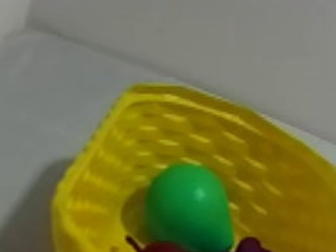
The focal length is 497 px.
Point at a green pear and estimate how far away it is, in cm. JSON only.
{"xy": [189, 207], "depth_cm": 37.3}
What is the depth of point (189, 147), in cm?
41.2
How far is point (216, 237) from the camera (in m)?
0.381
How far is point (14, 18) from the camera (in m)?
0.657
